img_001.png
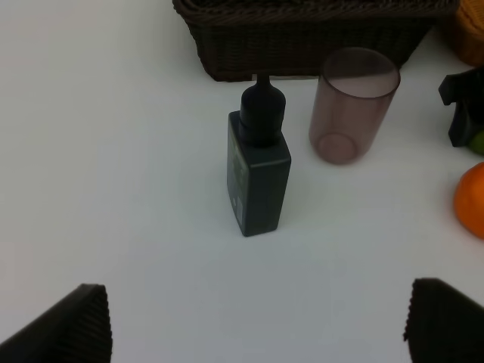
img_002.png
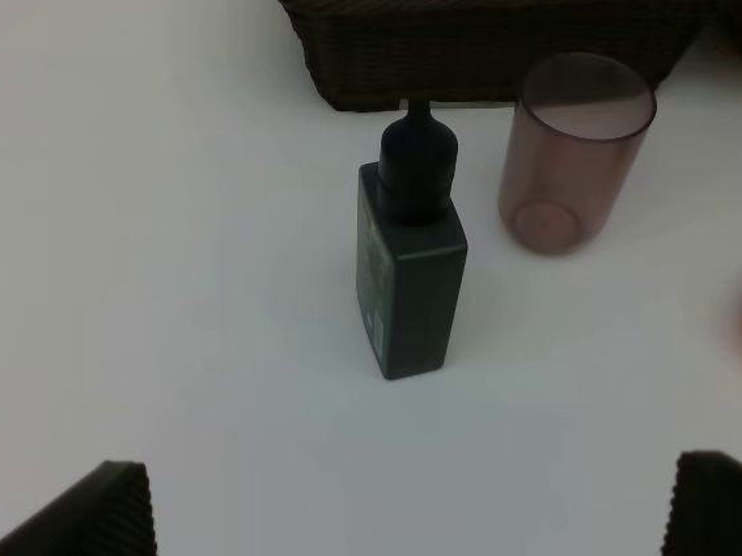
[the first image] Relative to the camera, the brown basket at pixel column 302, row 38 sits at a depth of 19 inches.
